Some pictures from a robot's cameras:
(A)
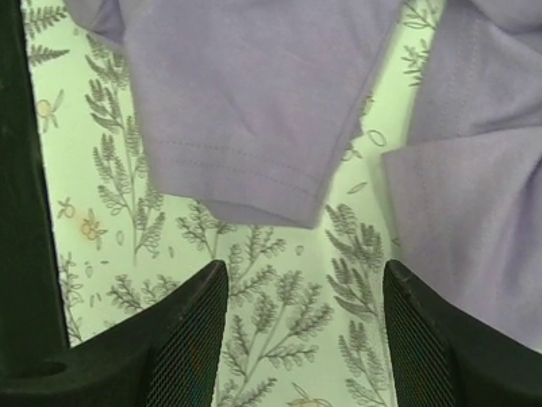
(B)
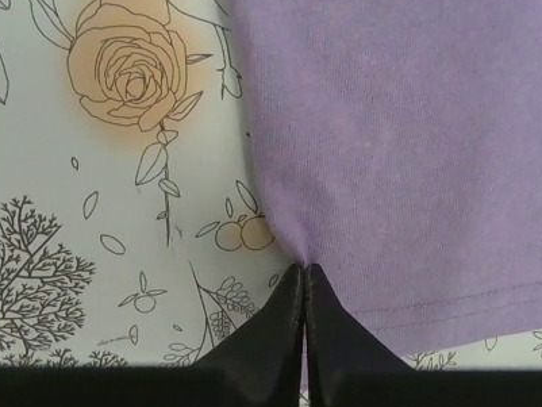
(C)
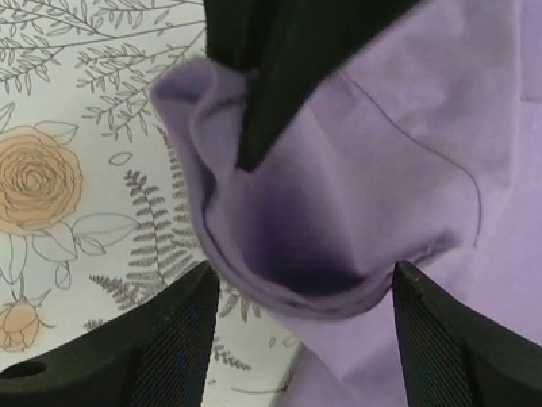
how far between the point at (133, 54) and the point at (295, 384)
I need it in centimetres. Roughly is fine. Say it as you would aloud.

Sixteen centimetres

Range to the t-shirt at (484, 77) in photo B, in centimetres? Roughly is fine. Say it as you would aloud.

Thirteen centimetres

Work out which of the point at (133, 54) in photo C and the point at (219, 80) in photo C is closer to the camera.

The point at (219, 80) in photo C

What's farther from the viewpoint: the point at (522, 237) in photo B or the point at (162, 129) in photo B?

The point at (522, 237) in photo B

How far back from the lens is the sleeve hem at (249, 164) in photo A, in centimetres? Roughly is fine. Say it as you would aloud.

Twenty-one centimetres

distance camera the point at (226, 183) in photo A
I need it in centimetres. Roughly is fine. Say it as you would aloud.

Twenty-one centimetres

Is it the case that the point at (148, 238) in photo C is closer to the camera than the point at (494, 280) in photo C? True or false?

True

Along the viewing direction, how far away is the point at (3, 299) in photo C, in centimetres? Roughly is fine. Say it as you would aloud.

Twenty-one centimetres

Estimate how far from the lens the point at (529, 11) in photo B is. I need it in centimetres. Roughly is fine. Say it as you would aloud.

Thirteen centimetres

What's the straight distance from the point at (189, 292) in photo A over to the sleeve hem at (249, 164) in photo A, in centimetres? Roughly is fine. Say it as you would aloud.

Ten centimetres

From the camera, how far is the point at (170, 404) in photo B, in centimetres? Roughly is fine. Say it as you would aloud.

Three centimetres

